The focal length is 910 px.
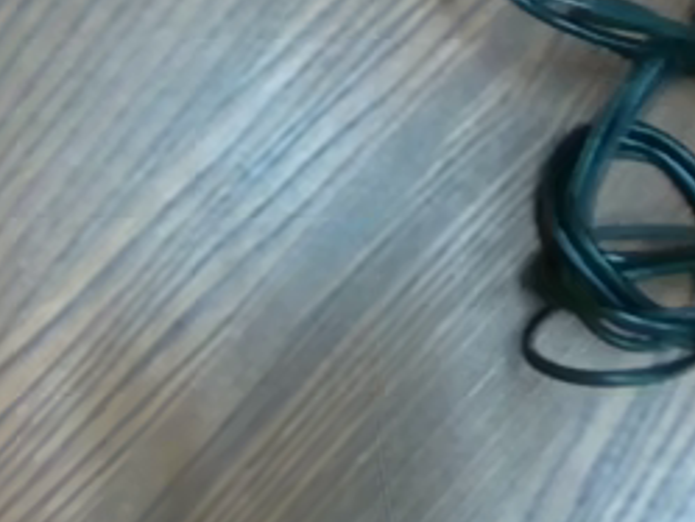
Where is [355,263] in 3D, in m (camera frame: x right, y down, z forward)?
(0.003, 0.000, 0.316)

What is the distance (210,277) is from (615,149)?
14.7 centimetres

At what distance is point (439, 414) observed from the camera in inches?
12.46

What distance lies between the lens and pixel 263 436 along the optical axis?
314 millimetres

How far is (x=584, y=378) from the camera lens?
318mm

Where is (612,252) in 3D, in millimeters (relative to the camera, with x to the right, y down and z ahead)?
(93, -3, 316)

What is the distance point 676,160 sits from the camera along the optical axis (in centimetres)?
31.8

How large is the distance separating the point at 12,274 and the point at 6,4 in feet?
0.309

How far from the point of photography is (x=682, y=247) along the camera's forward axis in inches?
12.46

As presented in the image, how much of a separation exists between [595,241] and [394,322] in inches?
2.92

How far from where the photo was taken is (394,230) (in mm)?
317

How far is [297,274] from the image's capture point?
0.316 metres

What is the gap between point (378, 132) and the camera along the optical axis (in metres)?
0.317

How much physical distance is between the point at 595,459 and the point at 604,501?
0.015 metres

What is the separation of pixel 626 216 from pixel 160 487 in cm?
18.6

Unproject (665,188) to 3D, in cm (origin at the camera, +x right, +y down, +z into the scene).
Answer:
(11.4, -2.6, 32.1)

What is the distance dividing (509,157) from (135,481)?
169 millimetres

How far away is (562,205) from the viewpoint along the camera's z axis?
0.310 m
